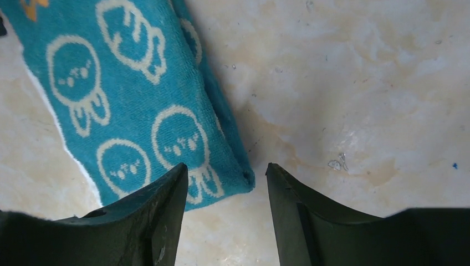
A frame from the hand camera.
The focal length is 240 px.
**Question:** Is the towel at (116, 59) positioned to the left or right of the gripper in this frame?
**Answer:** Left.

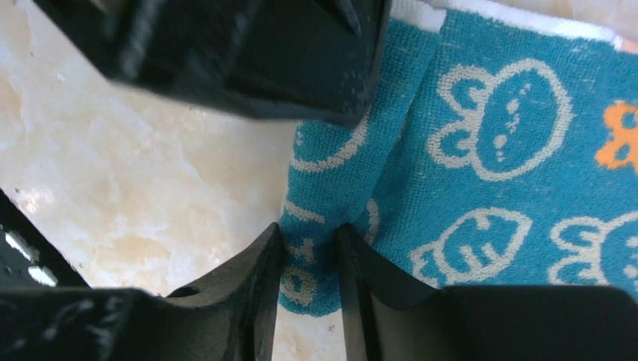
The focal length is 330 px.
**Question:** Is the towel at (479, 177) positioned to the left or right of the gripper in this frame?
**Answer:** Right.

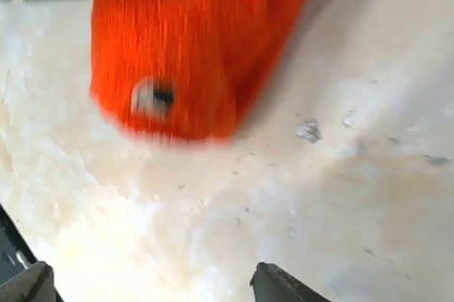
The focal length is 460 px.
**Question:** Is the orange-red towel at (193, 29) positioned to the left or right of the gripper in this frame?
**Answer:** Right.

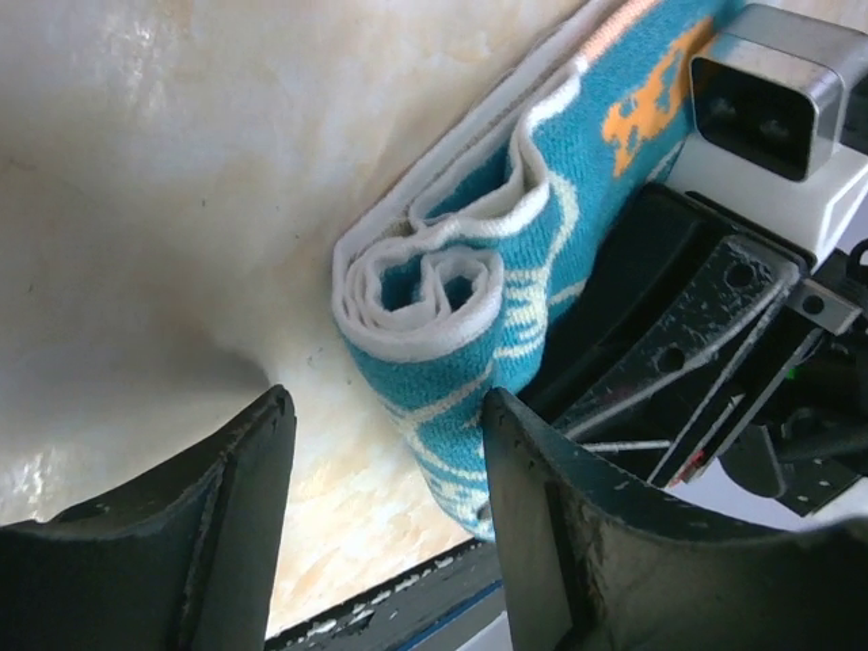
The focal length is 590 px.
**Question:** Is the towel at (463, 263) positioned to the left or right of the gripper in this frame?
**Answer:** Right.

